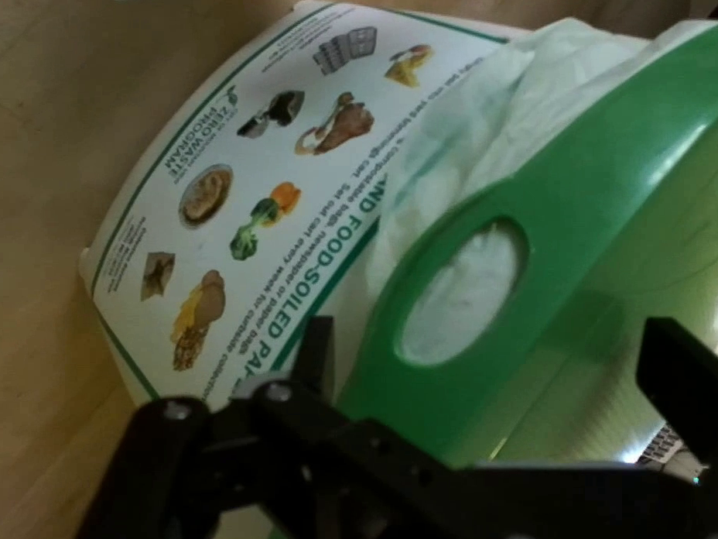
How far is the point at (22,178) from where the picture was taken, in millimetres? 245
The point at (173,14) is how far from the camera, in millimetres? 251
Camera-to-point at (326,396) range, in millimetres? 137
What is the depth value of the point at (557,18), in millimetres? 460
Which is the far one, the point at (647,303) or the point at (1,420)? point at (1,420)
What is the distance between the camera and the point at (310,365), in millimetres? 129
